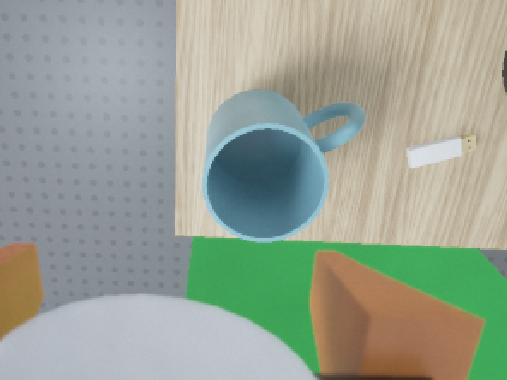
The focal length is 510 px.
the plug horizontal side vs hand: right
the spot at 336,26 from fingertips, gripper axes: 3.7in right, 1.6in up, 10.8in forward
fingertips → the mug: 11.1in
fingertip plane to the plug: 10.4in
